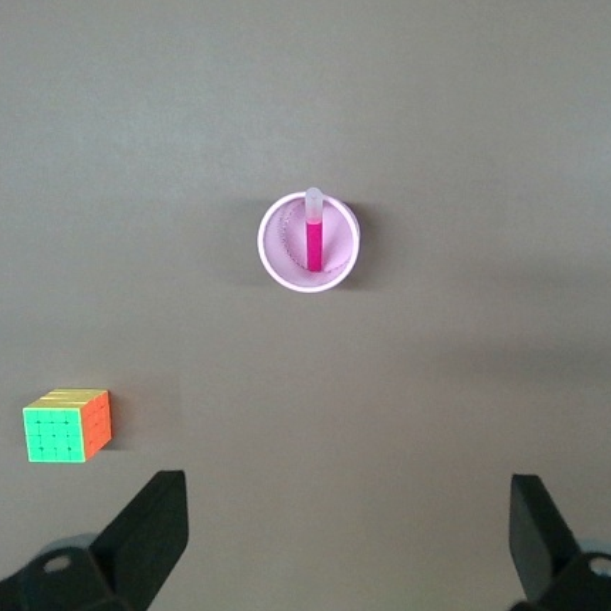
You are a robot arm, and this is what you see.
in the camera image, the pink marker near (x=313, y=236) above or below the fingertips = above
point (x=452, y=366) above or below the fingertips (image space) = above
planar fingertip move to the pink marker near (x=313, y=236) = left: 5.7 cm, then up: 8.9 cm
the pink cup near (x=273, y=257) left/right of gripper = left
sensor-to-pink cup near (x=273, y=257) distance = 52.3 cm
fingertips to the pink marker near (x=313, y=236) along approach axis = 36.5 cm
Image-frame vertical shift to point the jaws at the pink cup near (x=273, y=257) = up
